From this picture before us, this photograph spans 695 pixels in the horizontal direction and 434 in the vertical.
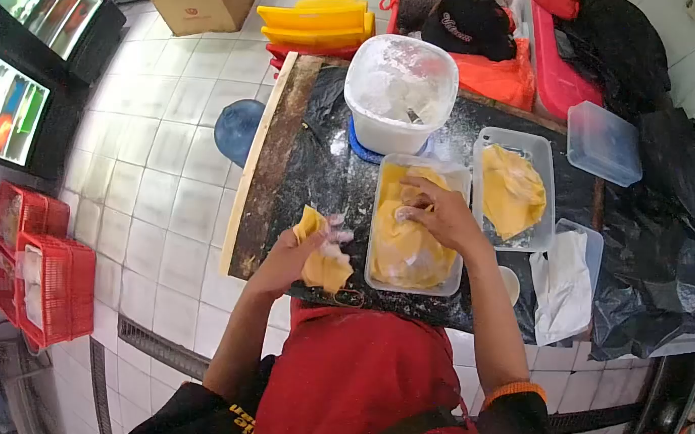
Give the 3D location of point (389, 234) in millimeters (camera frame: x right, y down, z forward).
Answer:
(70, 29, 509)

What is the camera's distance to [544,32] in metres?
0.624

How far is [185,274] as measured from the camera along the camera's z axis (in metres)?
1.492

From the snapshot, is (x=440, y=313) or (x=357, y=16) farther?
(x=357, y=16)

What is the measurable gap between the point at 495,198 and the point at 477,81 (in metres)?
0.312

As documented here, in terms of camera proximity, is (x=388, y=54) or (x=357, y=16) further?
(x=357, y=16)

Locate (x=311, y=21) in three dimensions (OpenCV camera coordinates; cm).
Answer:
(-11.0, -51.5, 70.4)

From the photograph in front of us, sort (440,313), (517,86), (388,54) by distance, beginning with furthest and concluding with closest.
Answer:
(517,86), (440,313), (388,54)

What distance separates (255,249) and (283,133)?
239 mm

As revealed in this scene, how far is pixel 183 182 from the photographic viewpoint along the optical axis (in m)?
1.488

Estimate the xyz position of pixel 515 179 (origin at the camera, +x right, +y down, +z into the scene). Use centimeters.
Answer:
(32.9, -7.4, 54.8)

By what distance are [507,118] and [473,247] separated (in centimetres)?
37.2

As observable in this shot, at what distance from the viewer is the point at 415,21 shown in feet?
2.580

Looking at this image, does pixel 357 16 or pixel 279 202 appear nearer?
pixel 279 202

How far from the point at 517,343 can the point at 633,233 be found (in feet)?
1.607

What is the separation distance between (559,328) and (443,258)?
0.323 metres

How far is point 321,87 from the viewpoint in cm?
62.9

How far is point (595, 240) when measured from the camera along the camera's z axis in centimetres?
54.9

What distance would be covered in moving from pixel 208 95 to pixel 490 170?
5.138 ft

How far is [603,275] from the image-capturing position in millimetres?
536

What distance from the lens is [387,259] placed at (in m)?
0.532

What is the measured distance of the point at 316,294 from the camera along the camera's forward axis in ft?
1.861

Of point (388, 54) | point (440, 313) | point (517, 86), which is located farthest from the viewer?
point (517, 86)
